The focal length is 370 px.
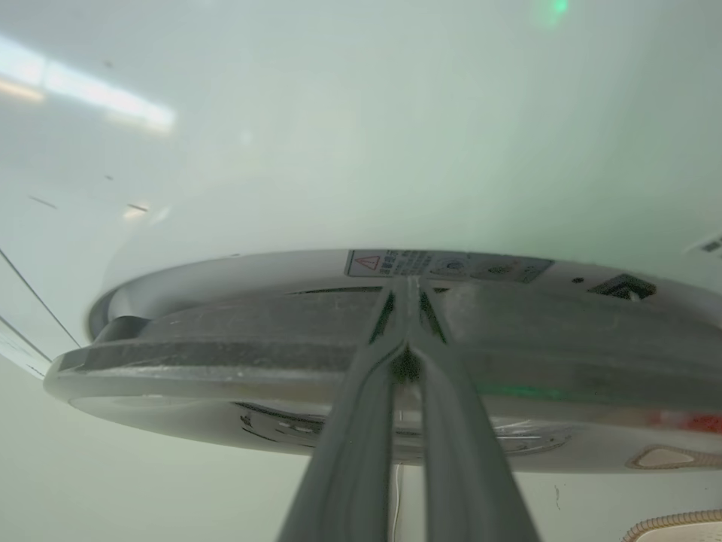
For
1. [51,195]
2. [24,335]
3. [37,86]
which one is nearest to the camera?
[37,86]

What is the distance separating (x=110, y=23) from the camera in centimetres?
7.4

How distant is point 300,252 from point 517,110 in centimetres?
8.2

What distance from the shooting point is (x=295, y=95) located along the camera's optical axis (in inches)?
3.24

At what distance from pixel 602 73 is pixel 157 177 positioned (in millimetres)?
113

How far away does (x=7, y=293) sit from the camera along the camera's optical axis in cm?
19.8

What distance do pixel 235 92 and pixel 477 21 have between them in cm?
5.2

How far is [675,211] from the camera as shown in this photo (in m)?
0.098

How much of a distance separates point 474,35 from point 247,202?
76 mm

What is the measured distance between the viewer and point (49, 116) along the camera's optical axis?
0.096 m

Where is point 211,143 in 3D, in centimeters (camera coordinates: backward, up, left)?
(-9.7, 3.2, 3.7)

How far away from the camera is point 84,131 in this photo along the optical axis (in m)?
0.099

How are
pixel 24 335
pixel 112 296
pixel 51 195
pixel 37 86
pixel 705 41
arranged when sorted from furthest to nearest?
pixel 24 335, pixel 112 296, pixel 51 195, pixel 37 86, pixel 705 41

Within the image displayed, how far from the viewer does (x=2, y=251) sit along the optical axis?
159 mm

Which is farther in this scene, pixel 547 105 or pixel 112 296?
pixel 112 296

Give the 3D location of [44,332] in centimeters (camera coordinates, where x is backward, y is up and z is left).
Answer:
(-24.1, -3.7, 19.1)

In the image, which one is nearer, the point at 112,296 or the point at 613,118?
the point at 613,118

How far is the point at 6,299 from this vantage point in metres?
0.205

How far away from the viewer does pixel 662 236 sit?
0.106m

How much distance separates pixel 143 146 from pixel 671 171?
136 millimetres

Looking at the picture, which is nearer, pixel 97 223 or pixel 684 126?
pixel 684 126

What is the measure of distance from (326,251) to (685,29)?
0.105 meters

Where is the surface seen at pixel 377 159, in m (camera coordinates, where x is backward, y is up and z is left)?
(-0.095, 0.028, -0.004)
